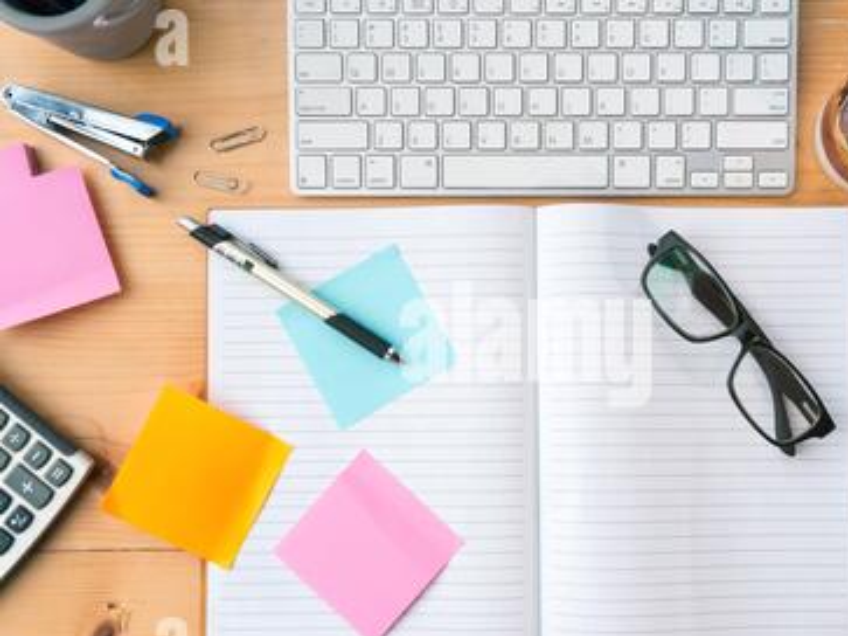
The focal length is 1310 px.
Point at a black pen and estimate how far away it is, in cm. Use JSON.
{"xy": [286, 286], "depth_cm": 71.8}
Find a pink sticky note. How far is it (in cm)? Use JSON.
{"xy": [367, 548], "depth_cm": 72.5}
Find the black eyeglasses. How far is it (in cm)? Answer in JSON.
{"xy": [758, 354], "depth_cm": 71.7}
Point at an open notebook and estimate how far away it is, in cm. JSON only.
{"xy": [564, 464], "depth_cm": 71.5}
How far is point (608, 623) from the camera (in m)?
0.706
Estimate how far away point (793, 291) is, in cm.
72.8
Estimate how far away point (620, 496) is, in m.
0.712
